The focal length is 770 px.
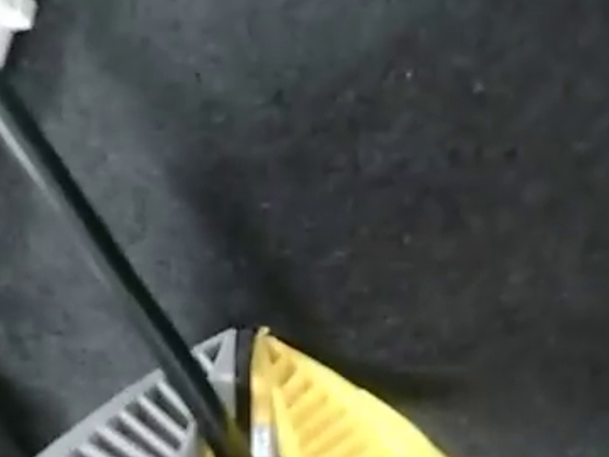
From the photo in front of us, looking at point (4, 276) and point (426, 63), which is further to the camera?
point (4, 276)

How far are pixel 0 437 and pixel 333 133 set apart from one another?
86mm

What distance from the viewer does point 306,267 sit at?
0.386 ft

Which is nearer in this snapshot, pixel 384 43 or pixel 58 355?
pixel 384 43

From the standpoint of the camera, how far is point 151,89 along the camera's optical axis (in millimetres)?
113

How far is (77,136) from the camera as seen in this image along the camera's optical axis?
117mm

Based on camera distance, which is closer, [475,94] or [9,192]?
[475,94]

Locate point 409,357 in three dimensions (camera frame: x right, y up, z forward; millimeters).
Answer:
(16, -20, 119)

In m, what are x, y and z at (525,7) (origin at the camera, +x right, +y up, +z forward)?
(0.028, 0.028, 0.100)

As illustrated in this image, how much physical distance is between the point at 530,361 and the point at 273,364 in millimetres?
39

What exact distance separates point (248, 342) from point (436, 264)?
0.033 metres

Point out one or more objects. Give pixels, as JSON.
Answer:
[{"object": "black cable", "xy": [65, 199]}]

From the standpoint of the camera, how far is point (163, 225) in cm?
12.0

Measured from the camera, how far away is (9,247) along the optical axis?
13.0 centimetres

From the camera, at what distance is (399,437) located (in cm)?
10.0

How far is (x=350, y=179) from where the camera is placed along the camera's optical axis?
4.39 inches

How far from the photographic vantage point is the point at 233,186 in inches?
4.54
